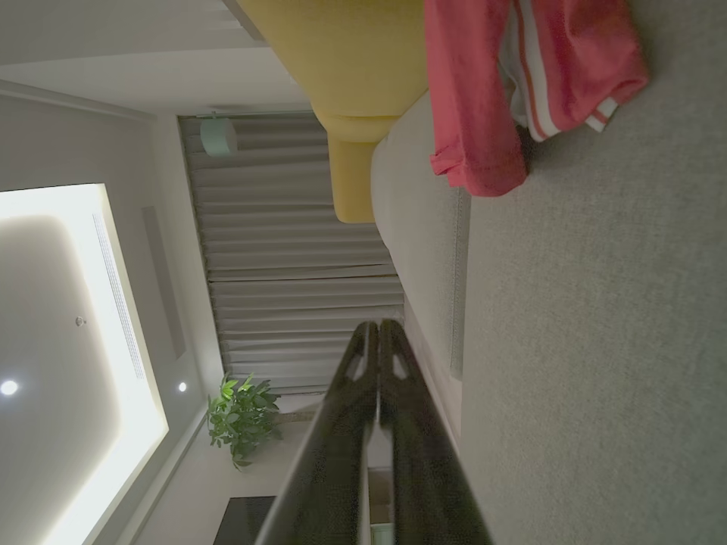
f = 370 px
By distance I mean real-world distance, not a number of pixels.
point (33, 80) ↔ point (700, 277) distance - 2.7 m
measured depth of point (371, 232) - 3.8 m
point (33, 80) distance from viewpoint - 2.0 m
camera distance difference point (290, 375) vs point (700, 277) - 4.1 m
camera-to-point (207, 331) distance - 4.0 m
